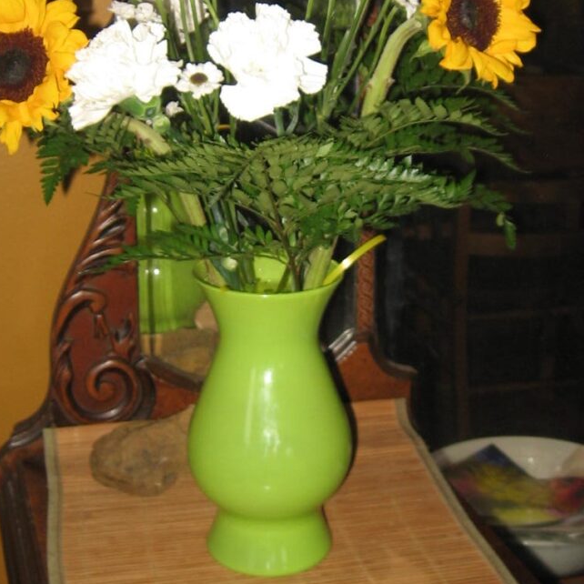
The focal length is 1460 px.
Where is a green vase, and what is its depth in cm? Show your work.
Location: (269, 428)
Endpoints: (266, 258), (269, 574)
Size in the image = √((269 − 266)² + (574 − 258)²) = 316 px
Real size ≈ 22.1 cm
Distance from the camera = focal length × real size / size in the image = 1460 × 22.1 / 316 = 102.1 cm
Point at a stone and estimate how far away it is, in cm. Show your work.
Location: (143, 455)
Endpoints: (93, 476), (187, 430)
Size in the image = √((187 − 93)² + (476 − 430)²) = 105 px
Real size ≈ 8.3 cm
Distance from the camera = focal length × real size / size in the image = 1460 × 8.3 / 105 = 115.4 cm
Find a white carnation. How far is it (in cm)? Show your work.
Location: (266, 61)
Endpoints: (221, 98), (310, 24)
Size in the image = √((310 − 221)² + (98 − 24)²) = 116 px
Real size ≈ 7.3 cm
Distance from the camera = focal length × real size / size in the image = 1460 × 7.3 / 116 = 91.9 cm
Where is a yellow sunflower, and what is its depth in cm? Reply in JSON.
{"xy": [4, 60], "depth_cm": 96.5}
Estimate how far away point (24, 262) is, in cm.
128.8
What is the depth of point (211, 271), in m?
1.045
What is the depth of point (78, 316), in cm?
125.4
